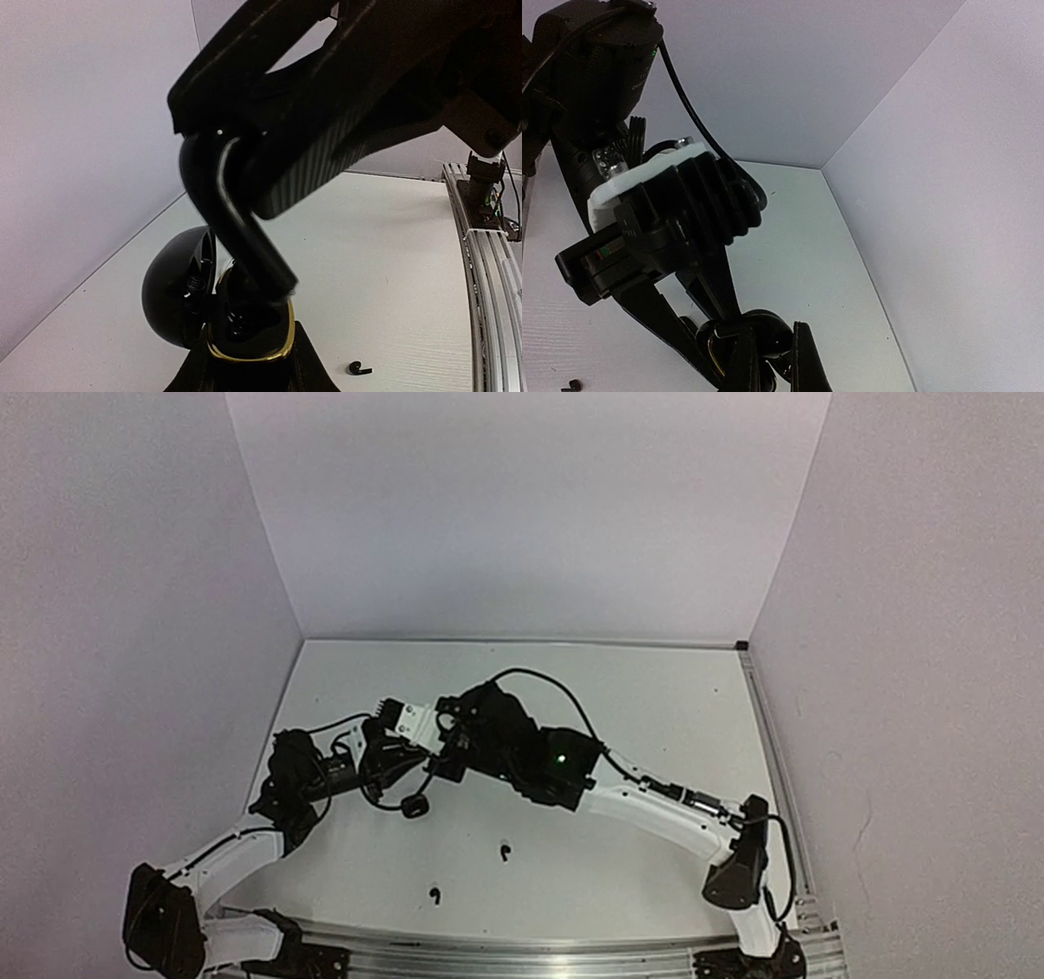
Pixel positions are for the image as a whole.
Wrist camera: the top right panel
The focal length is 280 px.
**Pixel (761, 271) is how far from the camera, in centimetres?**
Approx. 51.1 centimetres.

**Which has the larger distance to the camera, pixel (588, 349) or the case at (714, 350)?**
Pixel (588, 349).

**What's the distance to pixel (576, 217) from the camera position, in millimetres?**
Approx. 383 millimetres.

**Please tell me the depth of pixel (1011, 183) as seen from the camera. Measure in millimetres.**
Approx. 391 millimetres.

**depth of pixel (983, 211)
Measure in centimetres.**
Approx. 43.9 centimetres.

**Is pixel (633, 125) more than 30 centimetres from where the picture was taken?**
No.

